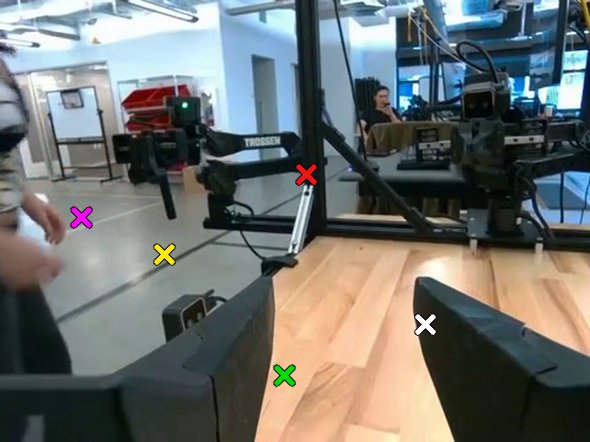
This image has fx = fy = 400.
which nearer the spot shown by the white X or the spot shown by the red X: The spot shown by the white X
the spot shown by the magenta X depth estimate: 4.3 m
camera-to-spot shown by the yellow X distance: 3.3 m
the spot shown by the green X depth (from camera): 0.4 m
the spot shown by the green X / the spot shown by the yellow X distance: 3.1 m
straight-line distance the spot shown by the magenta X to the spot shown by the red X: 4.2 m
